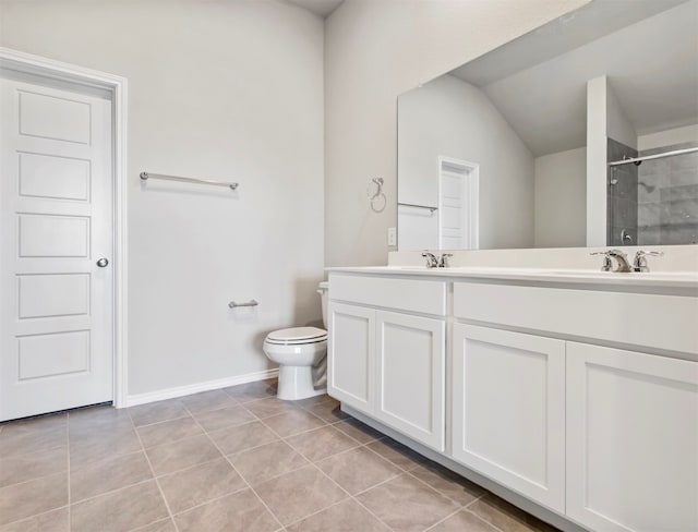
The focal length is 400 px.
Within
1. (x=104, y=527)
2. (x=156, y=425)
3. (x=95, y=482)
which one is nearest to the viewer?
(x=104, y=527)

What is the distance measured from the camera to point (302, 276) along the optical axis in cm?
303

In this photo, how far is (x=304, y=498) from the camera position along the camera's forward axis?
1443 millimetres

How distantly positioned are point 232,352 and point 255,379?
0.88 feet

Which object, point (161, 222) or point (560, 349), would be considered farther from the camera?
point (161, 222)

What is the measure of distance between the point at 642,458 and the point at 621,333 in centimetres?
31

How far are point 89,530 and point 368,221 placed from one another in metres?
2.07

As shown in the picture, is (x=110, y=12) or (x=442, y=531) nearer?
(x=442, y=531)

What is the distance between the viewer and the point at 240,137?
8.93ft

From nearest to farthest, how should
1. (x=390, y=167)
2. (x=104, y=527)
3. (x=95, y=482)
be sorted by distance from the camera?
(x=104, y=527) → (x=95, y=482) → (x=390, y=167)

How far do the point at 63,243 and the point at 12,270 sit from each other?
27 cm

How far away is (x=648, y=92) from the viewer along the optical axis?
1.42 m

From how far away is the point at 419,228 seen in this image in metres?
2.28

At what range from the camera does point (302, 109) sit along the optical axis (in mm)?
3020

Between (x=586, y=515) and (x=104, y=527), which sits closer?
(x=586, y=515)

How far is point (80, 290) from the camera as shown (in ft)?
7.49

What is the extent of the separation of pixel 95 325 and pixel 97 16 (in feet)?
5.75

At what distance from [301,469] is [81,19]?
2598 mm

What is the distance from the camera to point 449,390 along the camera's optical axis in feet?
4.85

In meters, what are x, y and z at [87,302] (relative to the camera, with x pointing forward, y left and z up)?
(2.31, 1.52, -0.21)

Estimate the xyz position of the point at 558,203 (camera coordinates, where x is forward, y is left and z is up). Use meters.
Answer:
(1.63, -0.86, 0.26)

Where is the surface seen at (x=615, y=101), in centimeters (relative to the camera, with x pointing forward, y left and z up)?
(149, -100, 61)

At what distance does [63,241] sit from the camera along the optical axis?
7.30 feet
